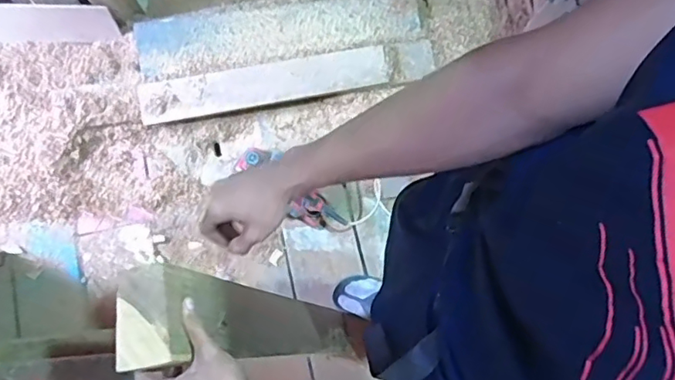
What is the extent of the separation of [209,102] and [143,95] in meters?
0.164

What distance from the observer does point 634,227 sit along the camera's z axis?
0.234m

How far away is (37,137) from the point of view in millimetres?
1353

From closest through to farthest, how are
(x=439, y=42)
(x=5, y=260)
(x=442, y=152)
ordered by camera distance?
(x=442, y=152)
(x=5, y=260)
(x=439, y=42)

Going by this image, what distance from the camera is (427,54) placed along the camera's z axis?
4.756 feet

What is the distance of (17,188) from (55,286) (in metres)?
0.257

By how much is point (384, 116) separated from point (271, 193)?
15.2cm

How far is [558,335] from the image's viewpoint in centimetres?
26.9

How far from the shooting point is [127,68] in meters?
1.395

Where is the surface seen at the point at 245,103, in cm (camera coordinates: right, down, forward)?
(-23.7, -22.3, 140.6)

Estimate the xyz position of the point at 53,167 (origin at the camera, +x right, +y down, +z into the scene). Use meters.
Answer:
(-0.698, -0.056, 1.347)

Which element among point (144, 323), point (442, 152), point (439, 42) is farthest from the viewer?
point (439, 42)

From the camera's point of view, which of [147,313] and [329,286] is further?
[329,286]

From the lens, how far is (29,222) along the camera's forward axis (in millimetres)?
1318

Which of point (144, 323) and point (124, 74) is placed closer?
point (144, 323)

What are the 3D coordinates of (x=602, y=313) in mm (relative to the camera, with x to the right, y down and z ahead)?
(120, 56, 248)

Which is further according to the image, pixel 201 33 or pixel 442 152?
pixel 201 33

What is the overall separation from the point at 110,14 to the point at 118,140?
1.016ft

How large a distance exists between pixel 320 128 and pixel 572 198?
47.93 inches

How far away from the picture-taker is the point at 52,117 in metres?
1.359

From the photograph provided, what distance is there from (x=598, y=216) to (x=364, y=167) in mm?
251

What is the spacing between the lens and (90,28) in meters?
1.392

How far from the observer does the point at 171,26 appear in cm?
138.3
